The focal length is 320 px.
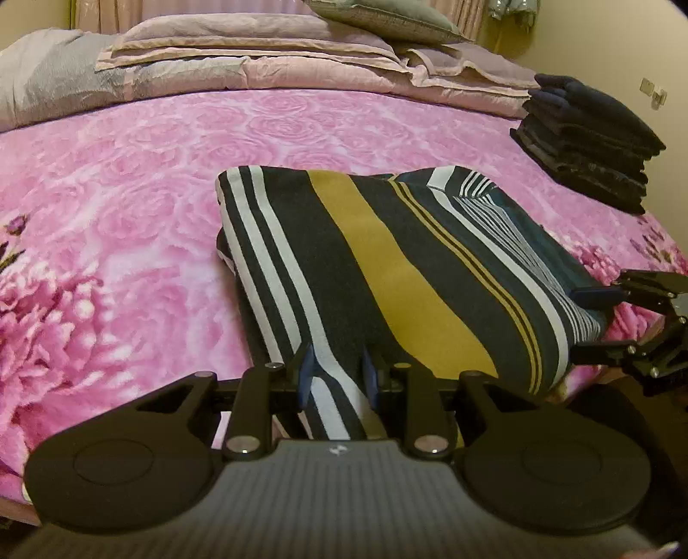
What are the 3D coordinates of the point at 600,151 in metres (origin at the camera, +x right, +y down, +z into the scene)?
(0.517, -0.257, 0.450)

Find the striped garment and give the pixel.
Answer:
(387, 267)

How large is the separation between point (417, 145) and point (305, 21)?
0.397m

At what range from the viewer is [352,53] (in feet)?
1.909

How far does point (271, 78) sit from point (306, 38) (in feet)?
0.419

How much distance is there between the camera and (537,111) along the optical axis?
21.59 inches

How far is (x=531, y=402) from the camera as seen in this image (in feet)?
0.236

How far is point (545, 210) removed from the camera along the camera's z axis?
16.46 inches

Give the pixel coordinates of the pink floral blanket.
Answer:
(129, 207)

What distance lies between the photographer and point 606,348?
0.551 ft

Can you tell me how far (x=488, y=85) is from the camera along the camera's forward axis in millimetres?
679

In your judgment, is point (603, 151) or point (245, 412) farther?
point (603, 151)

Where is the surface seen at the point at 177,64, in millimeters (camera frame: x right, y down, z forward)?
(-334, -429, 470)

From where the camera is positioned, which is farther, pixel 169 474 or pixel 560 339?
pixel 560 339

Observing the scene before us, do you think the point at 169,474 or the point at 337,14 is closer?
the point at 169,474

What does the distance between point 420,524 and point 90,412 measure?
19.6 cm

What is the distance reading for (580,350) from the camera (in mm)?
187

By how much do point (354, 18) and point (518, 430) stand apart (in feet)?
2.610

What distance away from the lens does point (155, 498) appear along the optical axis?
0.132 feet
